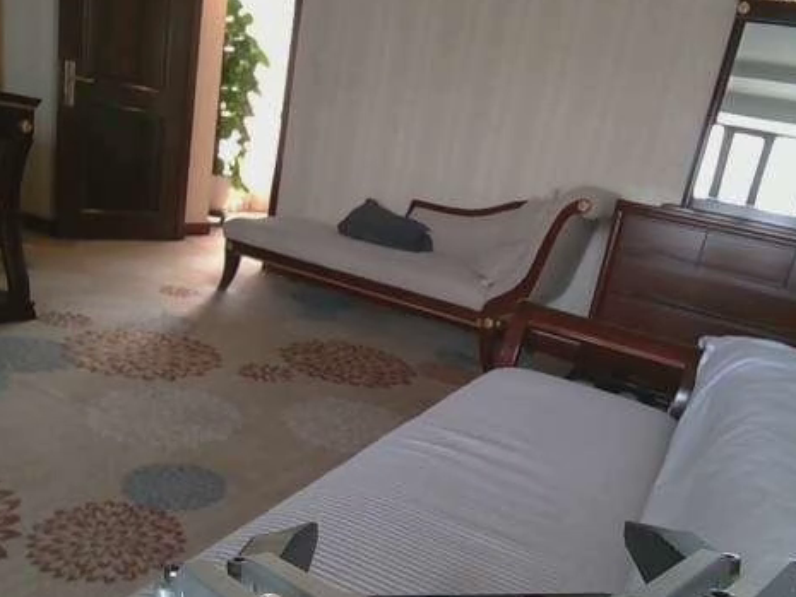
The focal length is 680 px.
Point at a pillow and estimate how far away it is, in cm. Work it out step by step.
Position in the image: (370, 223)
Opposite edges: (348, 214), (430, 241)
Span in pixels = √((430 - 348)² + (241 - 214)²) = 86 px
Actual span ≈ 43.4 cm
Distance from the camera = focal length × actual span / span in pixels = 680 × 43.4 / 86 = 343.2 cm
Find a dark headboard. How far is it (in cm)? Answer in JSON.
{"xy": [685, 274], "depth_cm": 280.9}
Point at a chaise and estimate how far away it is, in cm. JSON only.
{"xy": [495, 257], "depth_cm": 301.5}
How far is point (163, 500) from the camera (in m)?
1.529
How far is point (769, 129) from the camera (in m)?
2.923
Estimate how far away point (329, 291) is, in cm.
381.4
